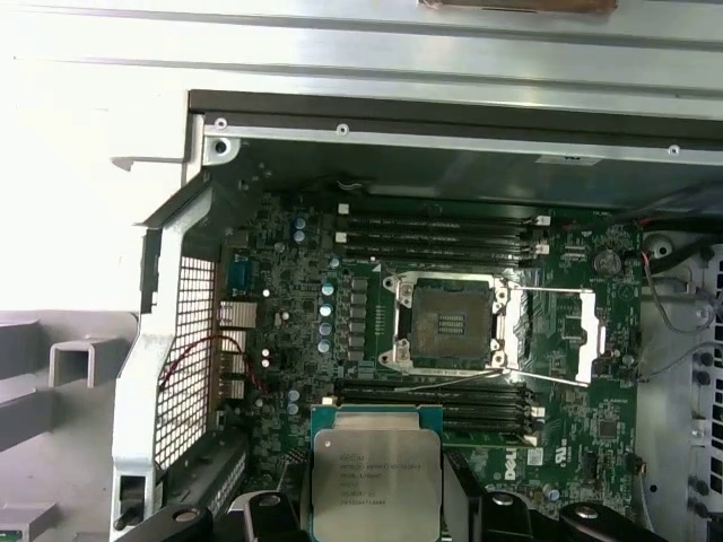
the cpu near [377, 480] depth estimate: 0.143 m
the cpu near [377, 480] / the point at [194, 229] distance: 0.133 m
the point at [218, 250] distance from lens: 0.295 m
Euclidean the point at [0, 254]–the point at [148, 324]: 0.247 m
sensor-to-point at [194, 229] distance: 0.203 m
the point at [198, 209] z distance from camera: 0.196 m
